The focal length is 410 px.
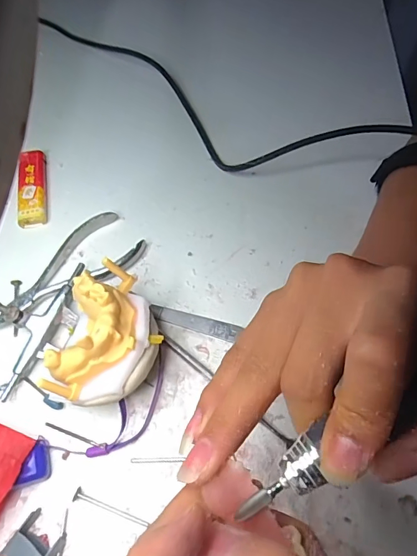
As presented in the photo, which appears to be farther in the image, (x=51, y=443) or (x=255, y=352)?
(x=51, y=443)

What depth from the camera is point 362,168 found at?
0.359 meters

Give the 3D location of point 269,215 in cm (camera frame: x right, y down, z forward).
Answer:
(4.9, -5.1, 33.5)

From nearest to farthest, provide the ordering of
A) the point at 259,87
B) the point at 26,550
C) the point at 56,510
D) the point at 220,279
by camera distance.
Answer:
the point at 26,550 → the point at 56,510 → the point at 220,279 → the point at 259,87

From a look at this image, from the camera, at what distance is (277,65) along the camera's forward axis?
70.0cm

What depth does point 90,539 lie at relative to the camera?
0.745 feet

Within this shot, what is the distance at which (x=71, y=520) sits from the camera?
232 millimetres

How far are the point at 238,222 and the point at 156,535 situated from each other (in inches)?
9.78

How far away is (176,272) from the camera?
31.2cm

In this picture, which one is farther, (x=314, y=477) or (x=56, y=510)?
(x=56, y=510)

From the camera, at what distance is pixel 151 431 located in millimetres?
253

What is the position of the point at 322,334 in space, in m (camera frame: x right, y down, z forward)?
(0.042, 0.021, 0.151)

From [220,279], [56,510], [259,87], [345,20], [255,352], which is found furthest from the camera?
[259,87]

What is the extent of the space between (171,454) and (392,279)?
16.9 centimetres

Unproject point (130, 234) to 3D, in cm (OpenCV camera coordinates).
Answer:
(-6.3, -3.5, 33.3)

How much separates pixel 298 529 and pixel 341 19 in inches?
27.31

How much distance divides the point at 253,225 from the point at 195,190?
0.061m

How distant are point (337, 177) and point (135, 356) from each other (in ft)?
0.779

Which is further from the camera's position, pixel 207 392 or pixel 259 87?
pixel 259 87

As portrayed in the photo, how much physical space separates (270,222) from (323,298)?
182 mm

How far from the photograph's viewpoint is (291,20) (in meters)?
0.619

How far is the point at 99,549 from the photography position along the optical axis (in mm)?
225

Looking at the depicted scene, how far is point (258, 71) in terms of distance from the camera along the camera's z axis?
713mm
